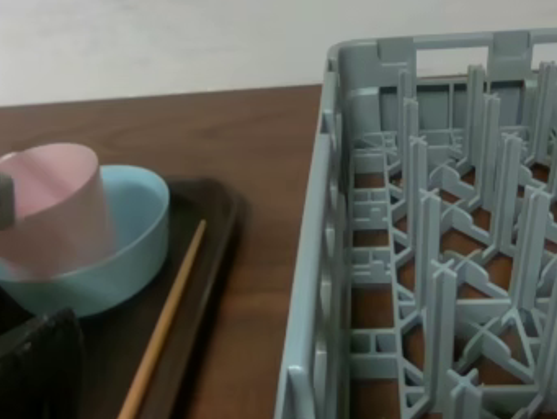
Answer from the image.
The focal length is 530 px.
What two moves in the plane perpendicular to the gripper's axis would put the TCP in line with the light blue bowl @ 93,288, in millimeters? Left by 141 mm, down by 127 mm.
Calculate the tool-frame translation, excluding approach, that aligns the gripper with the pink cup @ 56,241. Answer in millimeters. Left by 152 mm, down by 90 mm.
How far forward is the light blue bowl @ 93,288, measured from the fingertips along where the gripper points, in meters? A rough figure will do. 0.18 m.
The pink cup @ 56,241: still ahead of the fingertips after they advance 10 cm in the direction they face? Yes.
